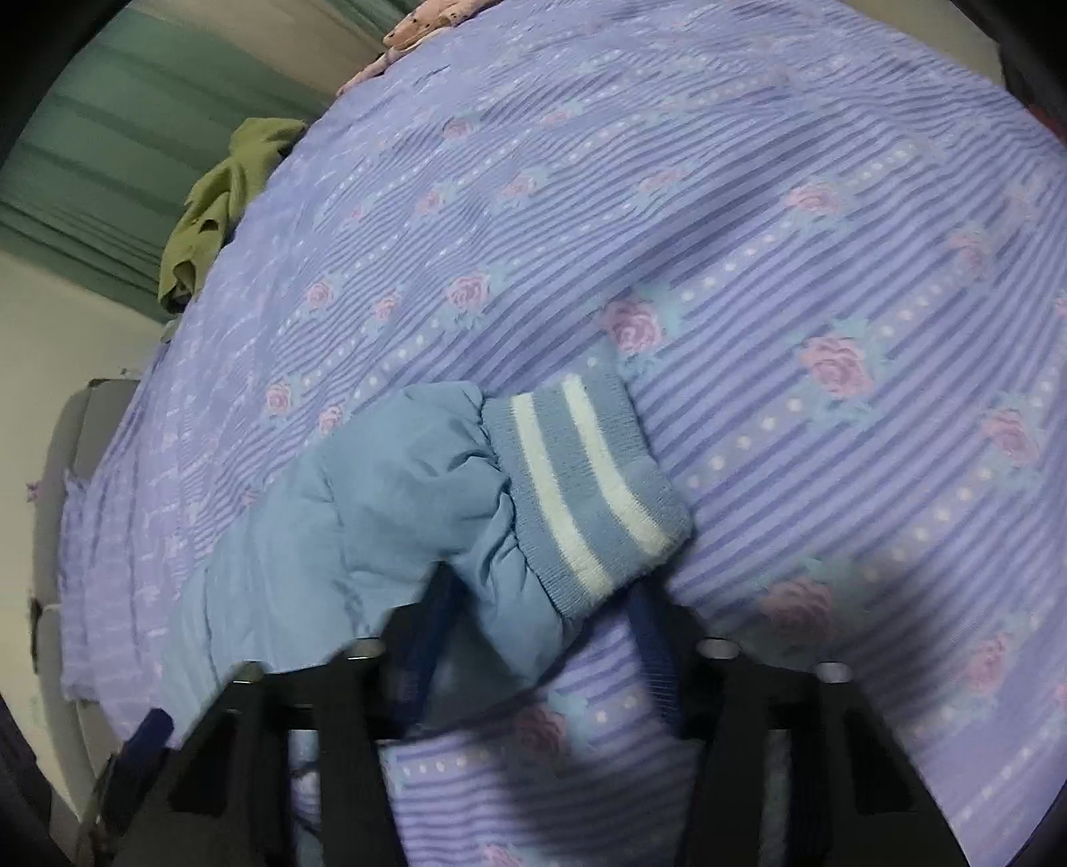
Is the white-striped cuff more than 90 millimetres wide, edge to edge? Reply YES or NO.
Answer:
NO
